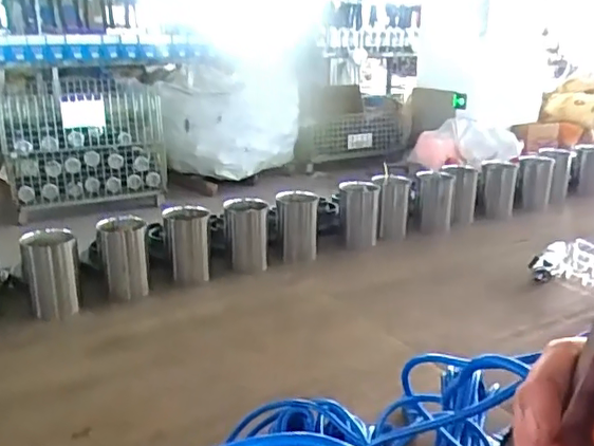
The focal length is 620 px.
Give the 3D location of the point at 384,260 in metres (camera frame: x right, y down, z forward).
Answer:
(0.182, 0.078, 1.286)

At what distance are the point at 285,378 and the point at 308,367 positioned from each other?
4.0cm

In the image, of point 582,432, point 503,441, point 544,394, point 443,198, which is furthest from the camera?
point 443,198

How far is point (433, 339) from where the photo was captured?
100.4 cm

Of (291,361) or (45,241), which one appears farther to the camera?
(45,241)

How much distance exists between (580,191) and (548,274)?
103.6cm

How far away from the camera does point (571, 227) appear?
5.219 ft

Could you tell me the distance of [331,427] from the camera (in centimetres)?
69.8

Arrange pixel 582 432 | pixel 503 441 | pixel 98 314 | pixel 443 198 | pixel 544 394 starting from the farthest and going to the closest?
pixel 443 198 → pixel 98 314 → pixel 503 441 → pixel 582 432 → pixel 544 394

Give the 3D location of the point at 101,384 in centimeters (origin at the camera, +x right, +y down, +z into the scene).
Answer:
(-27.4, 22.6, 86.4)

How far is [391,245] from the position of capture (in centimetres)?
137.5

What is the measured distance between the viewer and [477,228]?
1.615 m

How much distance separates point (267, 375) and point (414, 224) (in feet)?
2.995

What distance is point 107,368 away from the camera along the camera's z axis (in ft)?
2.957

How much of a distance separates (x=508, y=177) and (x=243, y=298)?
935 millimetres

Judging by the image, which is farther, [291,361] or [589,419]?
[291,361]

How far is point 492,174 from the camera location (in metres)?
1.669

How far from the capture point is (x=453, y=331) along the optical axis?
1038mm

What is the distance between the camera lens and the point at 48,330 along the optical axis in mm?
1034

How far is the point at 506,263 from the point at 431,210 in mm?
322

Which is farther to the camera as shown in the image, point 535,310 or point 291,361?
point 535,310

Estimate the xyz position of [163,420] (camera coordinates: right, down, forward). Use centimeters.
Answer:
(-17.2, 25.3, 79.1)

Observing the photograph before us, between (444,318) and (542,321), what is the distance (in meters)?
0.169
